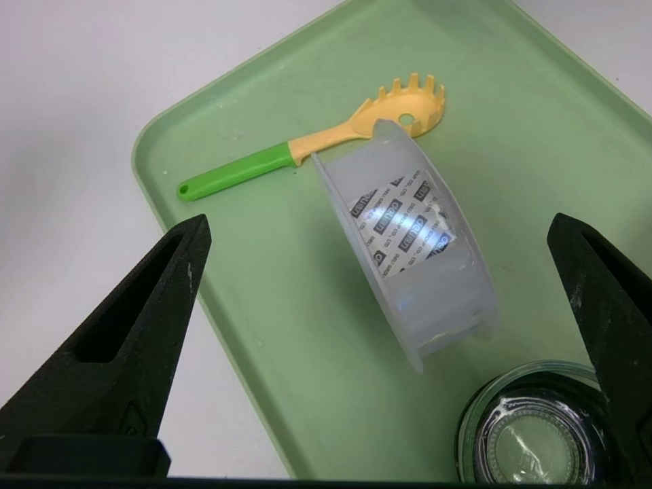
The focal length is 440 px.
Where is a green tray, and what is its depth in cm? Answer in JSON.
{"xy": [542, 147], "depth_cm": 26.2}
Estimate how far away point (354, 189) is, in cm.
16.2
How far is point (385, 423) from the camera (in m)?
0.222
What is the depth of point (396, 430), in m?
0.220
